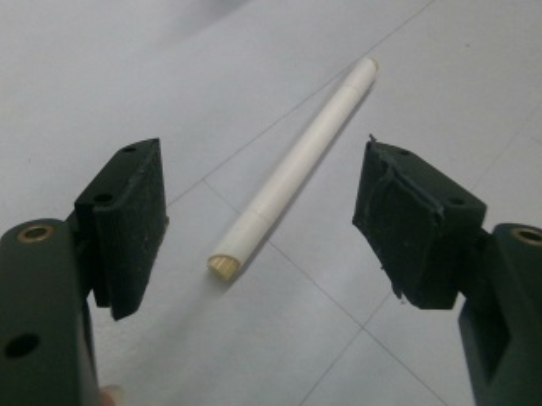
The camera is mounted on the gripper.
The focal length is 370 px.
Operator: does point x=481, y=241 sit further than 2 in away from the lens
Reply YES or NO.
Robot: YES
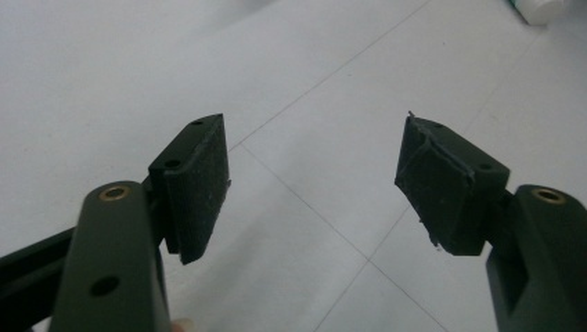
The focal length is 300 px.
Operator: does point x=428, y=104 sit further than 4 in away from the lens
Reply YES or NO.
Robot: YES
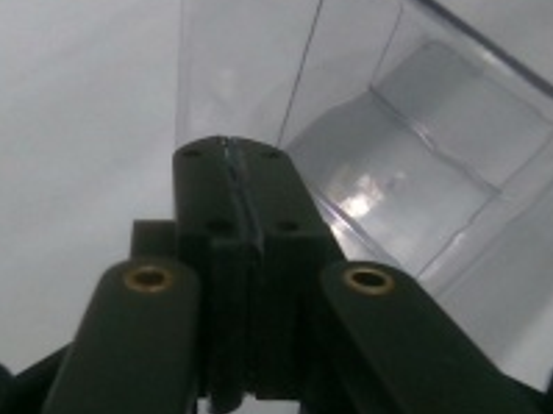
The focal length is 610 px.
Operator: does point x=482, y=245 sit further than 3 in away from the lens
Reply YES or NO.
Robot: YES
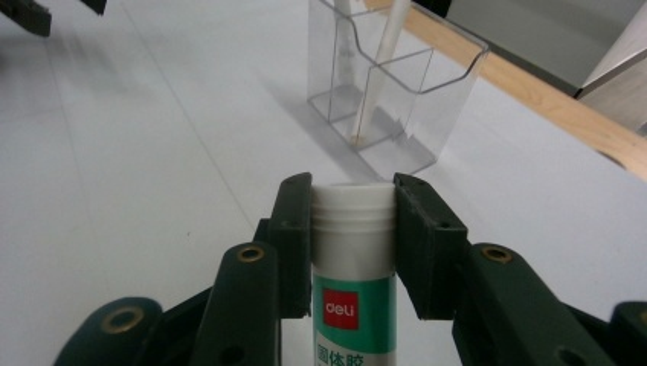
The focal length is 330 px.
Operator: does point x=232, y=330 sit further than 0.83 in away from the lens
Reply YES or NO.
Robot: YES
